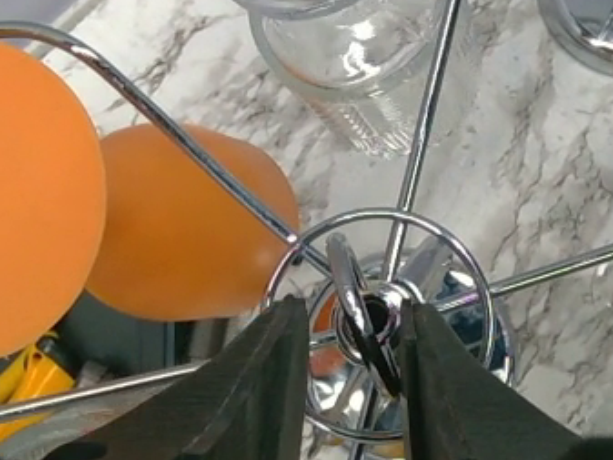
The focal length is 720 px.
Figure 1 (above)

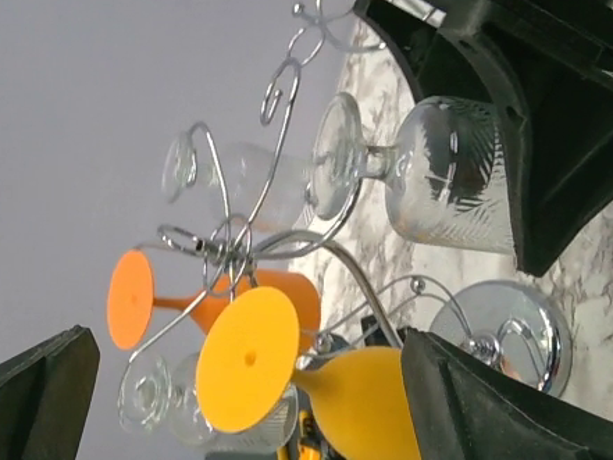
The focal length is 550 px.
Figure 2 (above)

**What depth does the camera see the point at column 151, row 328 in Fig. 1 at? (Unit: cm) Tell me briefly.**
Depth: 47.0 centimetres.

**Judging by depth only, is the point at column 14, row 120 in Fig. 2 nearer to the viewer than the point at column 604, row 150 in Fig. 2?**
Nope.

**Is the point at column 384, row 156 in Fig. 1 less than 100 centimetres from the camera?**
Yep.

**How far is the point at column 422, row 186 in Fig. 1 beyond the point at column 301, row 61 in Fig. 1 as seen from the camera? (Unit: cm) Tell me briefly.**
29.1 centimetres more distance.

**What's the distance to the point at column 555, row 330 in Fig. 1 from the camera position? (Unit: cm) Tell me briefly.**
Close to 47.0 centimetres.

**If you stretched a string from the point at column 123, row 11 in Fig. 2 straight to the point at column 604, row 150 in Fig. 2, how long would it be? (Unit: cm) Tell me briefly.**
Around 64.2 centimetres, point to point.

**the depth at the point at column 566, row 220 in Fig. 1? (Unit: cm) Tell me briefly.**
Approximately 48.3 centimetres.

